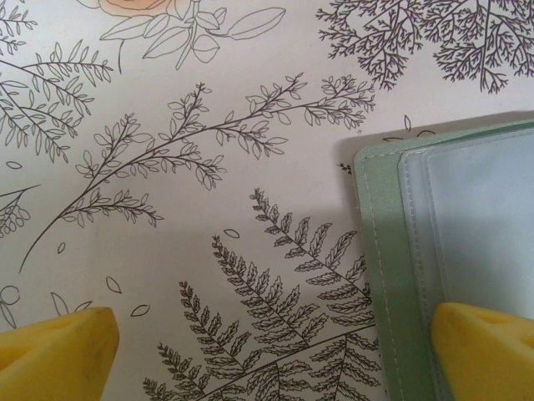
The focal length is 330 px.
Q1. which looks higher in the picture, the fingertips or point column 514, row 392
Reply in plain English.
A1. The fingertips are higher in the picture.

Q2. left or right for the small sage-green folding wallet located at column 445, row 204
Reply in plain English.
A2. The small sage-green folding wallet located at column 445, row 204 lies to the gripper's right.

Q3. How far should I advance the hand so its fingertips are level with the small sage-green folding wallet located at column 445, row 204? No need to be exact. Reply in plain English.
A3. In the pointing direction, the distance still to close between the jaws and the small sage-green folding wallet located at column 445, row 204 is 20 mm.

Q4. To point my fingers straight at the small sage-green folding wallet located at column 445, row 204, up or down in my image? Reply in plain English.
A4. For pointing at the small sage-green folding wallet located at column 445, row 204, the required shift in the wrist image is up.

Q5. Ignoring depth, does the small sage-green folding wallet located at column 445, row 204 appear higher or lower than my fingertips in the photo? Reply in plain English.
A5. In the photo, the small sage-green folding wallet located at column 445, row 204 appears higher than the fingertips.

